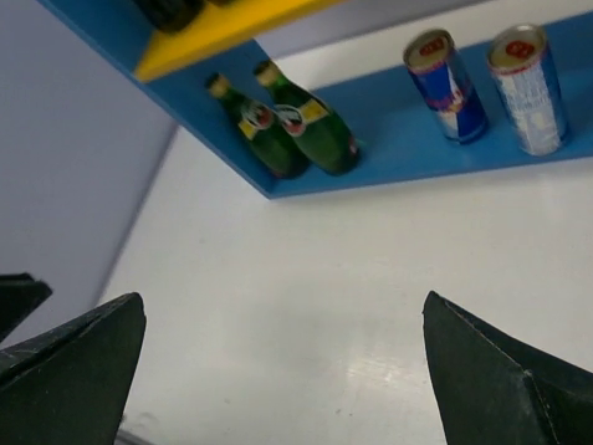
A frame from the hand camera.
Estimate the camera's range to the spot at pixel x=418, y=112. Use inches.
25.5 in

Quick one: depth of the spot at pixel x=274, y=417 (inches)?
21.9 in

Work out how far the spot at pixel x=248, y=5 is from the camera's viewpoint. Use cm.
47.9 cm

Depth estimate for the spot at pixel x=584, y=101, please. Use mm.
521 mm

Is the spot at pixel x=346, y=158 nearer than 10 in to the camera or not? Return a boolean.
False

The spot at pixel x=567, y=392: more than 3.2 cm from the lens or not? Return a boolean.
True

